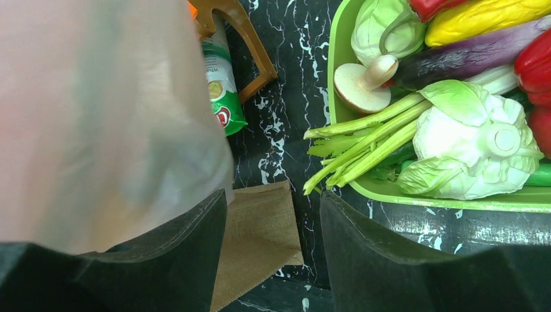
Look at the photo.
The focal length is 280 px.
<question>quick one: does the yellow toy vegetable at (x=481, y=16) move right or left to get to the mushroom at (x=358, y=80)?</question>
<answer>left</answer>
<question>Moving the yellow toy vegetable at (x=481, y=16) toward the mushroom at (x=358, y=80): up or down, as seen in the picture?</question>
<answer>down</answer>
